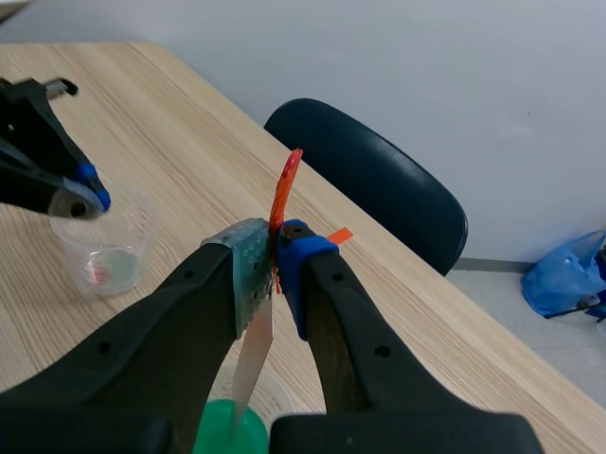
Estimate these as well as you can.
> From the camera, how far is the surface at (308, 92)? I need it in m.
0.989
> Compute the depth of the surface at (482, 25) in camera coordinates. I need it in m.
0.936
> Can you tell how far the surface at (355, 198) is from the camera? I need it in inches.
26.4
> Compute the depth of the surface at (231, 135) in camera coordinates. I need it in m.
0.670
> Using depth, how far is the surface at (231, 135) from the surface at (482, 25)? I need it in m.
0.731
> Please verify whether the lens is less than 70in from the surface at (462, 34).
Yep.
